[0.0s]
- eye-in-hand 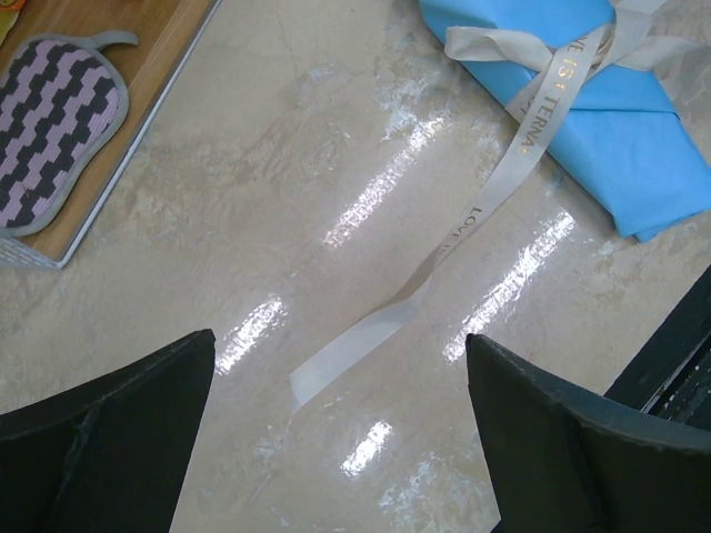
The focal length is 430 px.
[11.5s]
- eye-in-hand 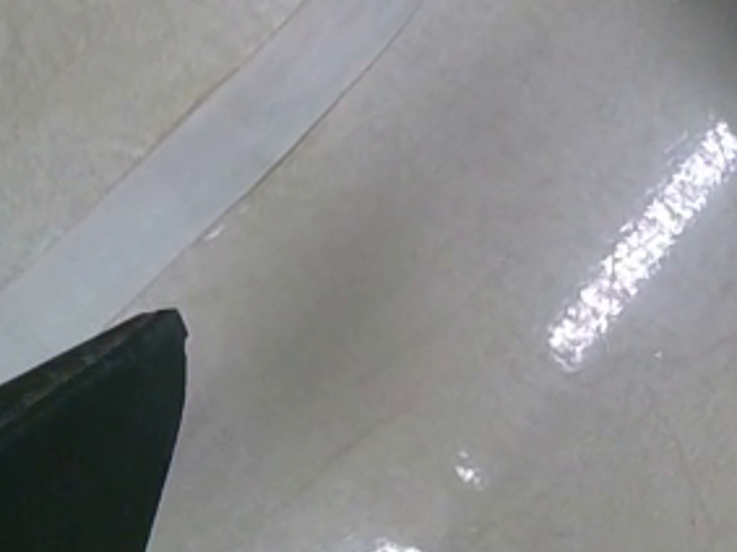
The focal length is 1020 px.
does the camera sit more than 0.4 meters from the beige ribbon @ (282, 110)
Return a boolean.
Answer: false
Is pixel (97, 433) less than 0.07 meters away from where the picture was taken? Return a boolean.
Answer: false
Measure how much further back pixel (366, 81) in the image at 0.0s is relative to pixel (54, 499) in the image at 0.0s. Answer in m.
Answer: Pixel (366, 81) in the image at 0.0s is 0.283 meters farther back.
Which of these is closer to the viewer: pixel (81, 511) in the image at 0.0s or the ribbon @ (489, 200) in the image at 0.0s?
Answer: The closer one is pixel (81, 511) in the image at 0.0s.
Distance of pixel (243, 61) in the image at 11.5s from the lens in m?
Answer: It's roughly 0.280 meters from the lens.
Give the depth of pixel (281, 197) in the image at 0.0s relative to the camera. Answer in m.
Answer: About 0.347 meters.
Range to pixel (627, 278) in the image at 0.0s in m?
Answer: Pixel (627, 278) in the image at 0.0s sits about 0.349 meters away.
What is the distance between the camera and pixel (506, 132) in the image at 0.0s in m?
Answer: 0.352 meters, roughly.
